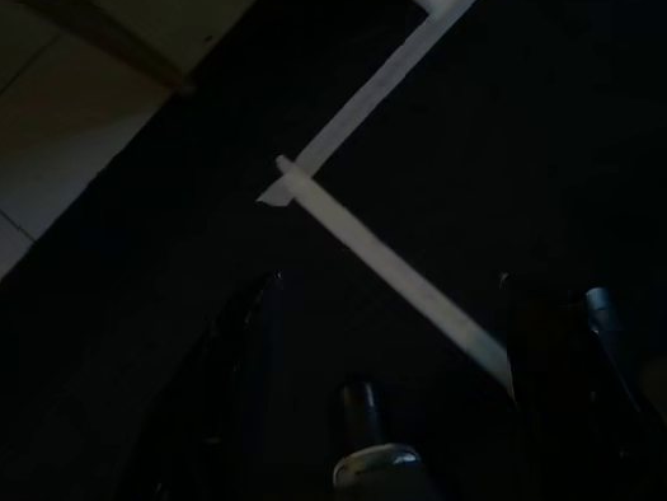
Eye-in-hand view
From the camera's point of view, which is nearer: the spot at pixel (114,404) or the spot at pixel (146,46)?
The spot at pixel (146,46).

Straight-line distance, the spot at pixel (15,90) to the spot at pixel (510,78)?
26.0 inches.

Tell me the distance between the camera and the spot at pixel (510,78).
26.0 inches.

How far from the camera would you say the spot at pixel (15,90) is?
27.4 inches.

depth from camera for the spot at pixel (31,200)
27.2 inches.

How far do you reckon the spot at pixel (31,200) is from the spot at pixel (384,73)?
19.5 inches.

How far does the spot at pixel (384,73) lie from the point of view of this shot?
26.2 inches.

